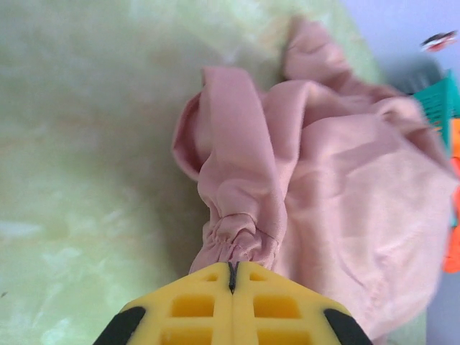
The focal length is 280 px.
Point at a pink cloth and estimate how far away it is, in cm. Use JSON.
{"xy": [325, 176], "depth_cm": 15.2}
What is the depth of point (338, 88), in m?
0.29
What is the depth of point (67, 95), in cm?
16.3
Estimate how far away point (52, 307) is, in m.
0.15
